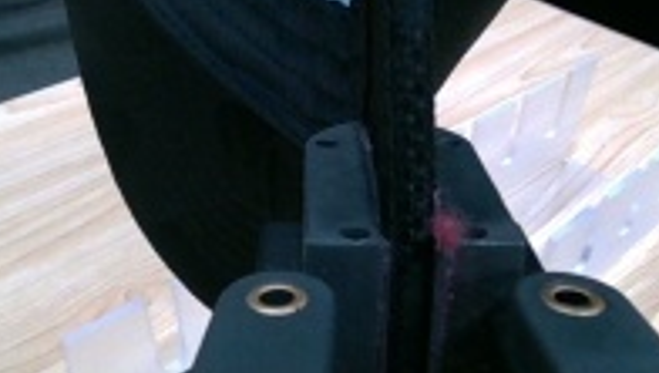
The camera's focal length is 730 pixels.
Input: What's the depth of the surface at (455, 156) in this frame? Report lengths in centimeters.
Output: about 9.8 cm
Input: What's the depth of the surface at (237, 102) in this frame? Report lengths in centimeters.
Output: about 11.9 cm
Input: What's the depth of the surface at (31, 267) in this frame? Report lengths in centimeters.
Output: about 31.8 cm
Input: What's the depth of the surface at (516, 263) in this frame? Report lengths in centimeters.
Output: about 7.9 cm
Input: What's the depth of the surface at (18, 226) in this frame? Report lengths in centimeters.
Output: about 33.7 cm
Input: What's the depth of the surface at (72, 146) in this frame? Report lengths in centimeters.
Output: about 39.0 cm
